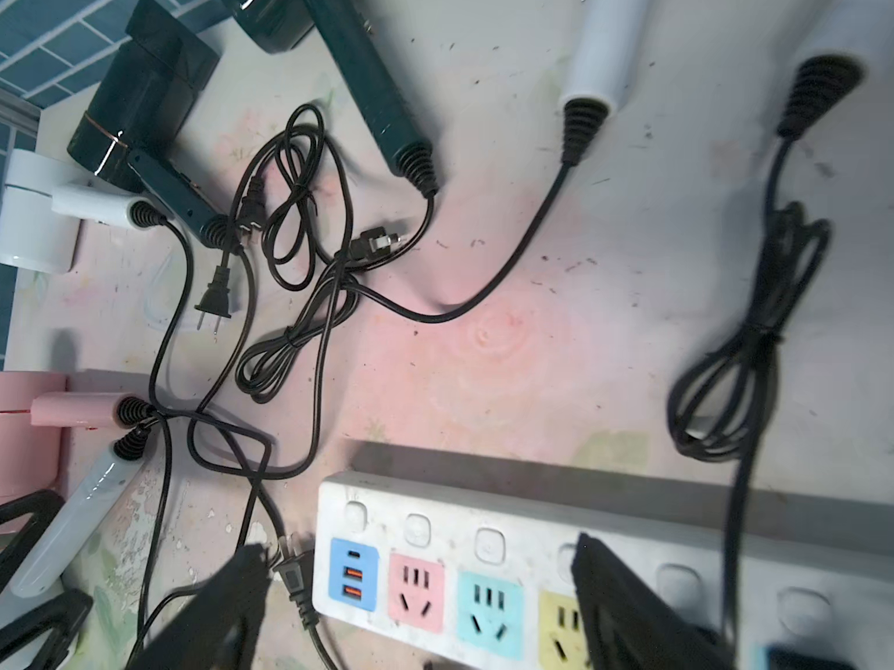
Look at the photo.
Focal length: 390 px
[request] Which of the plug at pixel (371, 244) or the white power strip has the larger y coordinate if y increases downward in the image?
[reply] the white power strip
[request] If objects were handed over in order from the top of the image to the bottom, which of the white power strip or the plug would be handed over last?
[reply] the white power strip
